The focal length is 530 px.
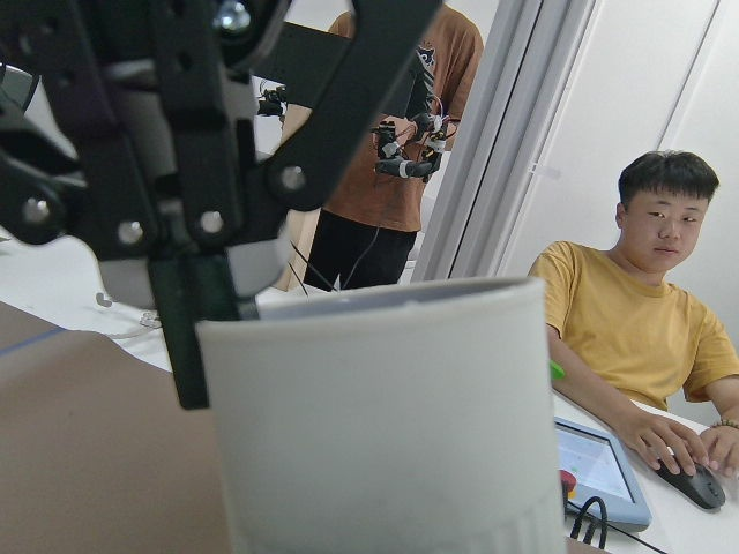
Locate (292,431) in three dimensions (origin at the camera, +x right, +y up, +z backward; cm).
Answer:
(-1.5, -3.0, -10.4)

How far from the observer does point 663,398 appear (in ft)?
3.975

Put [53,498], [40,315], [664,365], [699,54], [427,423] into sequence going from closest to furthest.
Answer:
[427,423] < [53,498] < [40,315] < [664,365] < [699,54]

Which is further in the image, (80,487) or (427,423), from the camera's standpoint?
(80,487)

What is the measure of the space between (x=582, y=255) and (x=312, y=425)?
132.0cm

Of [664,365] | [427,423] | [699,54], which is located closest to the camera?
[427,423]

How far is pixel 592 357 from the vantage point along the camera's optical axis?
1203 mm

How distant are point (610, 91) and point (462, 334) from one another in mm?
2328

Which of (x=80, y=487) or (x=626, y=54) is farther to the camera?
(x=626, y=54)

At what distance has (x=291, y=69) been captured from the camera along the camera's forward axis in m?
1.089

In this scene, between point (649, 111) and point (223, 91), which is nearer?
point (223, 91)

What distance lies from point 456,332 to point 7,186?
0.099m

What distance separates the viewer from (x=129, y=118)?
4.46 inches

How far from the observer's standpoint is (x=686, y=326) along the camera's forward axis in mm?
1287

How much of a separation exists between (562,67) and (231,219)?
1.169ft

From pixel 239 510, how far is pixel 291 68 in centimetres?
109.0

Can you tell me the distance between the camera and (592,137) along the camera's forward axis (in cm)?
216.3

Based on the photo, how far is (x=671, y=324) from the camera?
1.262 m

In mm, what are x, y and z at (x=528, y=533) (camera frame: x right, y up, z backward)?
(33, -55, -113)

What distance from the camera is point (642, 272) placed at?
50.50 inches

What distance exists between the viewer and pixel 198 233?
0.119 m

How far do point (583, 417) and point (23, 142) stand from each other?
103.4 centimetres

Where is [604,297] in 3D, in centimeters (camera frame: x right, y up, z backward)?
(54.8, -5.2, -125.3)
